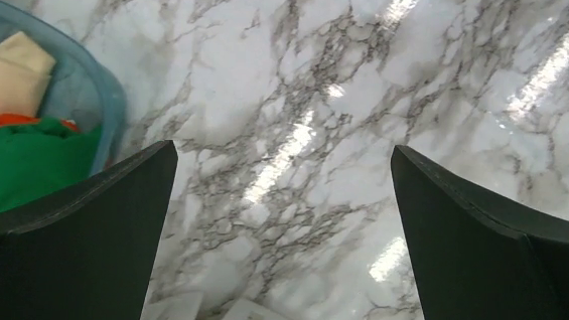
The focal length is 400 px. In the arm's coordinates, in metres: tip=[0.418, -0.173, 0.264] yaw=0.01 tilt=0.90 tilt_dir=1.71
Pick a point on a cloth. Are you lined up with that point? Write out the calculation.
Cloth: at (26, 162)
Where the gripper would land if lowered straight down: (330, 126)
Gap right in the picture ≈ -0.239 m
Gap up in the picture ≈ -0.027 m
Picture right, in the arm's axes = (cos(yaw), sin(yaw)) = (cos(0.01), sin(0.01)) = (1.000, 0.010)
Picture up, in the arm's axes = (-sin(yaw), cos(yaw)) = (-0.010, 1.000)
Move = gap right · picture right + gap up · picture up = -0.239 · (1.000, 0.010) + (-0.027) · (-0.010, 1.000) = (-0.239, -0.029) m
New position = tip + move = (0.418, -0.173) + (-0.239, -0.029) = (0.179, -0.202) m
Length of the move = √((-0.239)² + (-0.029)²) = 0.241 m
Lined up (within 0.02 m)? 0.241 ≥ 0.02, so no
